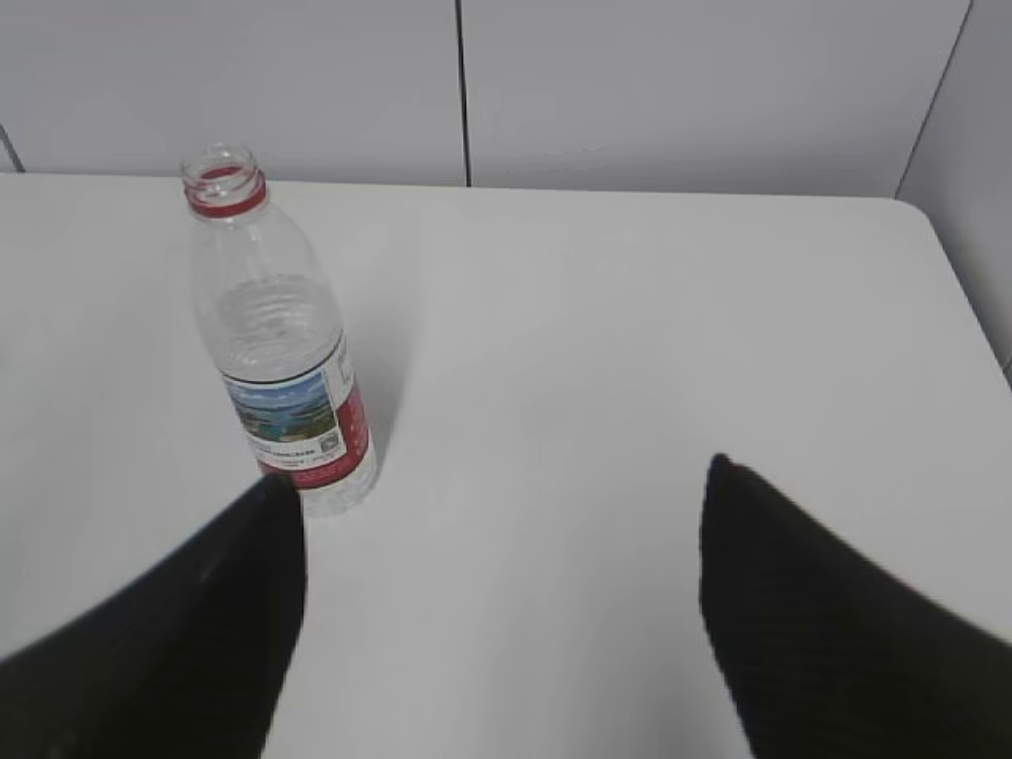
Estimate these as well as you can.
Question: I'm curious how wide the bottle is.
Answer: 2.4 in.

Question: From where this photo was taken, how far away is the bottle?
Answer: 13.8 in.

